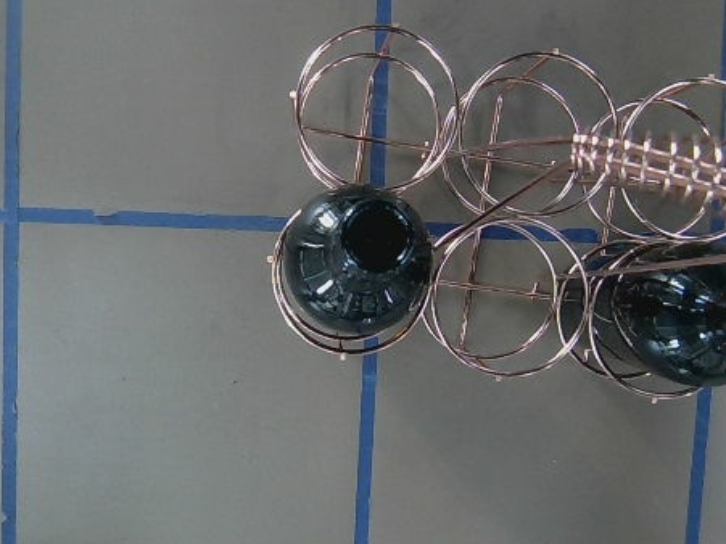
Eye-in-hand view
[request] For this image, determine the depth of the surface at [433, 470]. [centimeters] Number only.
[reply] 51.7
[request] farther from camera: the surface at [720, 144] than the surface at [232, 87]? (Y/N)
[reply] N
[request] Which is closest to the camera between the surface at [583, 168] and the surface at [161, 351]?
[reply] surface at [583, 168]
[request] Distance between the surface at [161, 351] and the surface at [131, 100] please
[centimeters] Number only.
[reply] 16.9
